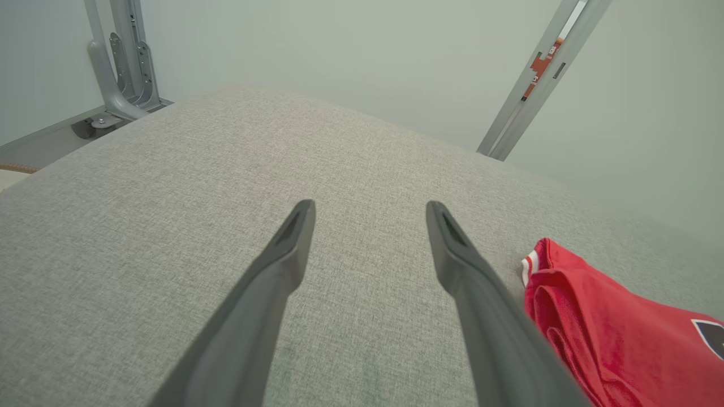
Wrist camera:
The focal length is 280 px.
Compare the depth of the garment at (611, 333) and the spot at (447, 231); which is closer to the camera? The spot at (447, 231).
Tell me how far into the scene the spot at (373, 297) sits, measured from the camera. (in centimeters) Approximately 19.0 cm.
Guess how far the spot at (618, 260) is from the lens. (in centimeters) Approximately 28.5 cm.
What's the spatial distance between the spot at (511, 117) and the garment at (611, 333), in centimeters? Approximately 60.9 cm.
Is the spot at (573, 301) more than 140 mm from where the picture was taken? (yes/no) Yes.
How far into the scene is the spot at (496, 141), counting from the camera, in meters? Approximately 0.712 m.
